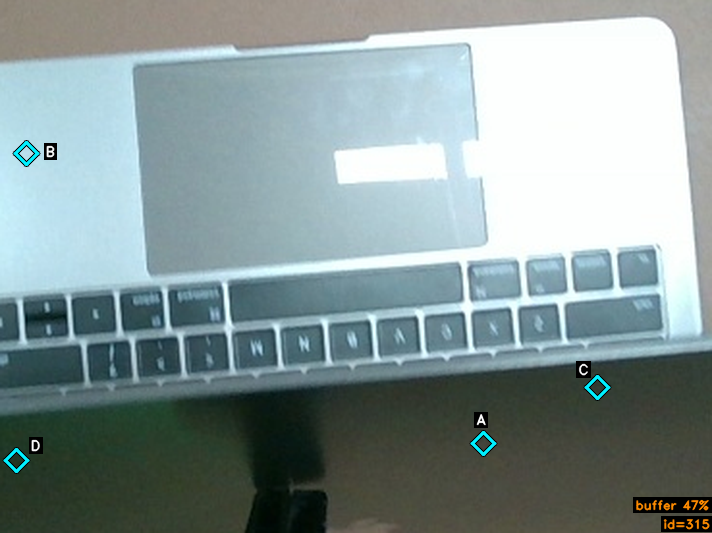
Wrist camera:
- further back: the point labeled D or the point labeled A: the point labeled A
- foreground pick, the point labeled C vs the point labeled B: the point labeled C
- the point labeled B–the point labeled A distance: 21.5 cm
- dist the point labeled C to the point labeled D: 11.3 cm
